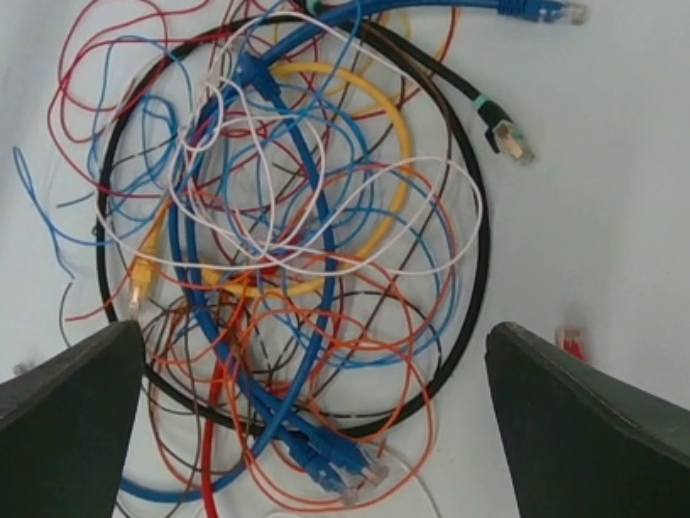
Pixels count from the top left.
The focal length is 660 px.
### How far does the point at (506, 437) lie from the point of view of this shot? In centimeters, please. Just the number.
13.8

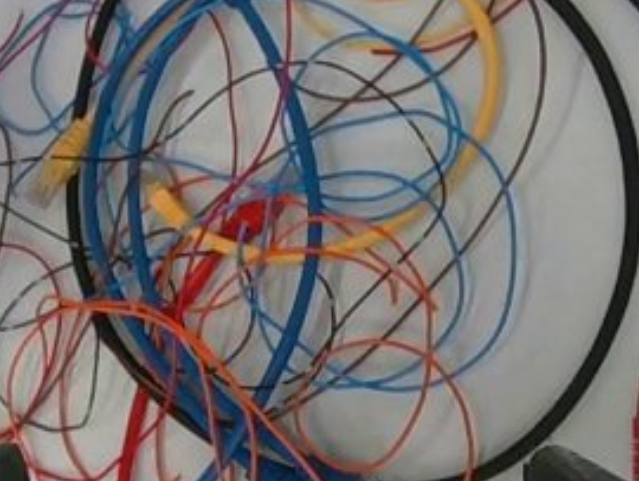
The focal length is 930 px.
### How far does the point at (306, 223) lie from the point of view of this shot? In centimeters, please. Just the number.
36.4

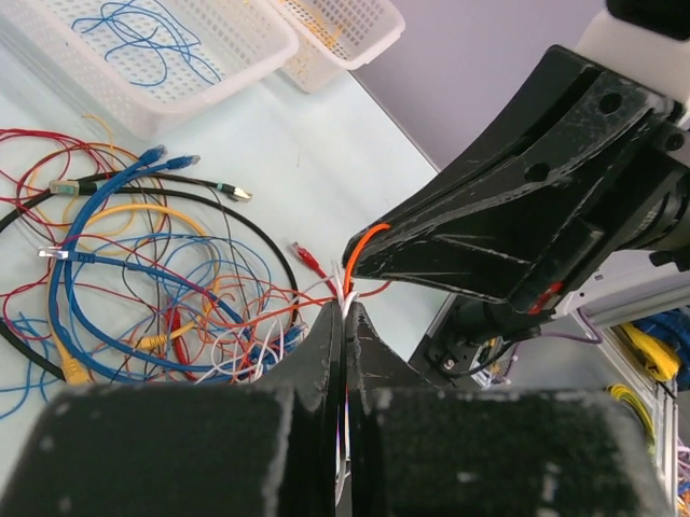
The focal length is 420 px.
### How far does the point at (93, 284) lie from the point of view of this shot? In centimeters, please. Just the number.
39.5

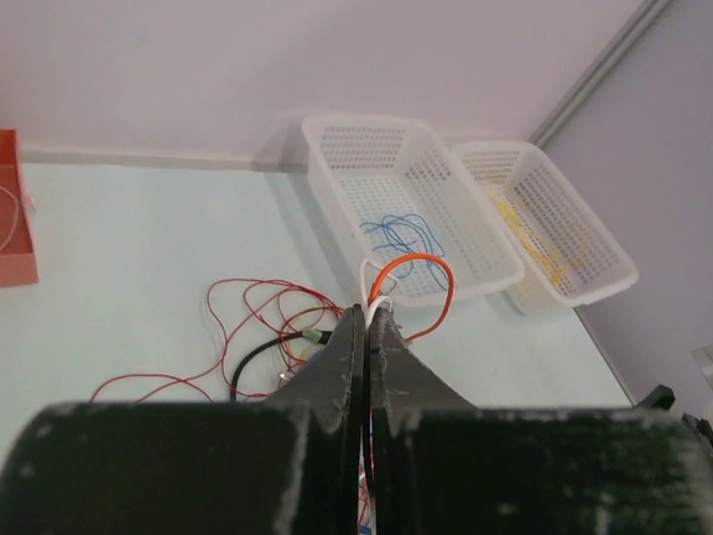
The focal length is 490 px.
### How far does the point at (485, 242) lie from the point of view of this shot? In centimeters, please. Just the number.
76.8

